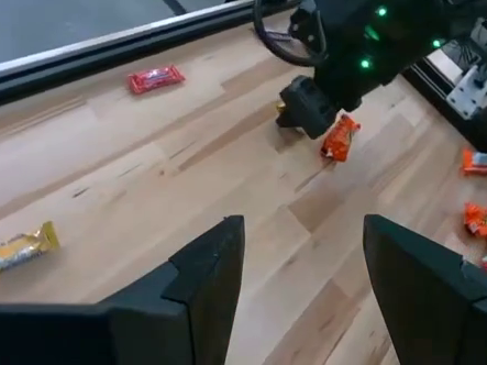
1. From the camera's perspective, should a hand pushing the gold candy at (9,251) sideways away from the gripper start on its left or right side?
right
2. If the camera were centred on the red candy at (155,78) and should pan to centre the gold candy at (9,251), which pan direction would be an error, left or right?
right
